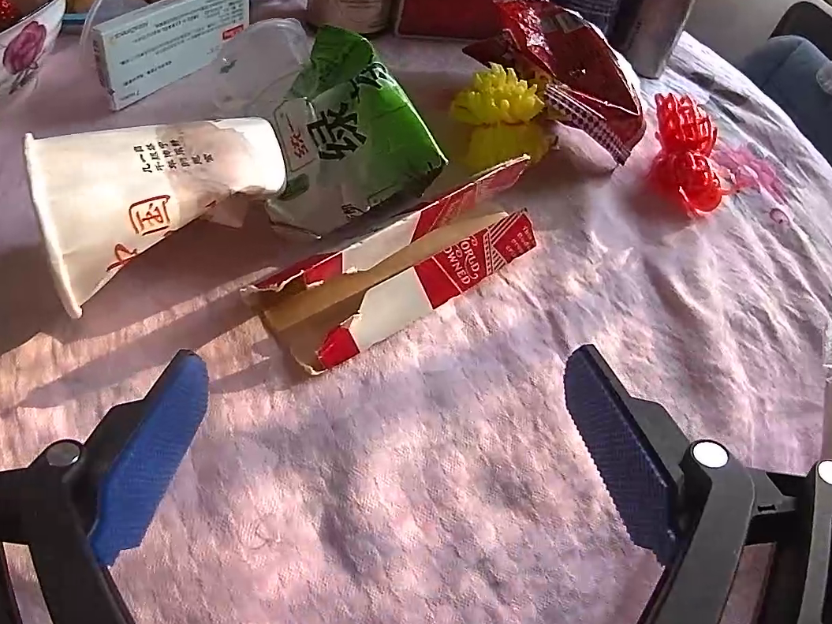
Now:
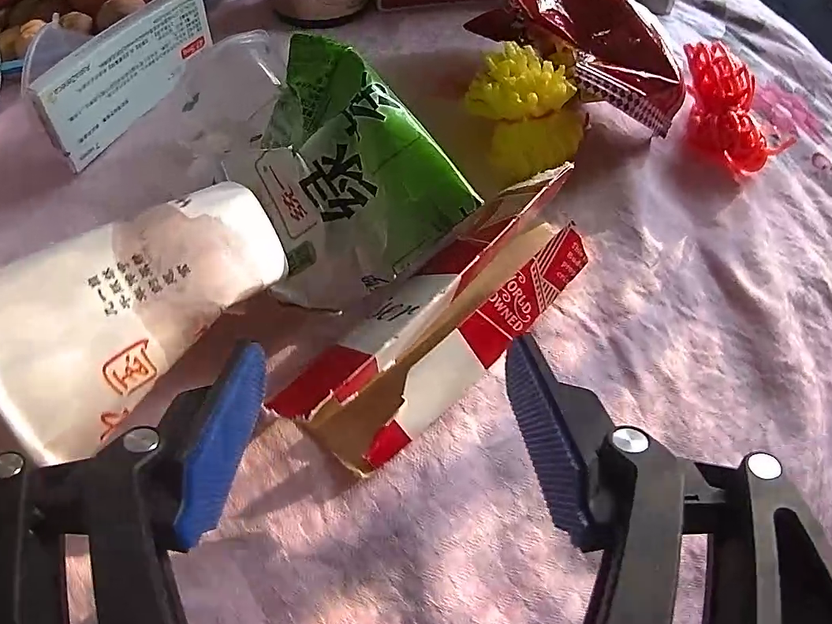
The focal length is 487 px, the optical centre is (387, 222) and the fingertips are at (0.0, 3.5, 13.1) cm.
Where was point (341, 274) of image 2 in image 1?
[325, 202]
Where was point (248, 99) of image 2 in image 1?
[274, 73]
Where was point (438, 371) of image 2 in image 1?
[392, 299]
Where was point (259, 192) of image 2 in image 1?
[275, 128]
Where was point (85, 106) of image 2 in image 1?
[136, 55]
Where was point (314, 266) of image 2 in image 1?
[305, 193]
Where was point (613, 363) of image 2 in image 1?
[548, 331]
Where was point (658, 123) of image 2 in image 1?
[616, 148]
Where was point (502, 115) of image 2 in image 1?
[481, 120]
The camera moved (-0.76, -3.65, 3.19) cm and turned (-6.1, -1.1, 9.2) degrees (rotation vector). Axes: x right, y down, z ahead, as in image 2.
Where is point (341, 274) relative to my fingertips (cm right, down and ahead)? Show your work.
In image 1: (325, 202)
Lens distortion: small
With the camera's turn undone = (325, 202) rotated by (6.1, 1.1, -9.2) degrees = (327, 160)
Parallax in y = 160 - 274 = -114 px
Pixels from centre = 160 - 222 = -62 px
Depth = (focal length × move down - pixels from centre × move ahead) / parallax = (487 × (-3.65) - (-62) × 3.19) / (-114) = (-1777.55 - (-197.78)) / (-114) = -1579.77 / (-114) = 13.9 cm
Right of the camera = (x - centre x) × depth / focal length = (341 - 387) × 13.9 / 487 = -1.3 cm
Down from the camera = (y - centre y) × depth / focal length = (274 - 222) × 13.9 / 487 = 1.5 cm
From the fingertips = (right, down, depth) - fingertips = (-1.3, 1.5, 13.9) - (0.0, 3.5, 13.1) = (-1.3, -2.0, 0.8) cm
Between the fingers? maybe
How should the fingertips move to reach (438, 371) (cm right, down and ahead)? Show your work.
In image 1: (392, 299)
Lens distortion: small
With the camera's turn undone = (392, 299) rotated by (6.1, 1.1, -9.2) degrees = (409, 244)
Parallax in y = 244 - 371 = -127 px
Pixels from centre = 244 - 222 = 22 px
Depth = (focal length × move down - pixels from centre × move ahead) / parallax = (487 × (-3.65) - 22 × 3.19) / (-127) = (-1777.55 - 70.18) / (-127) = -1847.73 / (-127) = 14.5 cm
Right of the camera ≈ 1.6 cm
Down from the camera ≈ 4.7 cm
From the fingertips = (right, down, depth) - fingertips = (1.6, 4.7, 14.5) - (0.0, 3.5, 13.1) = (1.6, 1.2, 1.4) cm
Between the fingers? maybe
